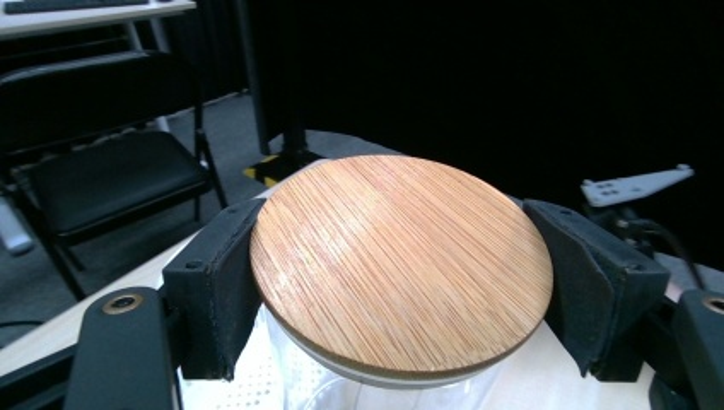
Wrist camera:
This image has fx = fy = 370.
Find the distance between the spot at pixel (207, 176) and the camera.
Roughly 1025 mm.
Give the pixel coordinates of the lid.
(402, 263)
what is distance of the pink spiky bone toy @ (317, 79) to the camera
I can't find the pink spiky bone toy in this picture.
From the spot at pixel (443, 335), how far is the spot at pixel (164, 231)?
Roughly 1597 mm.
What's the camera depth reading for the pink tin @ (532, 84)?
This image doesn't seem to have a pink tin in it.
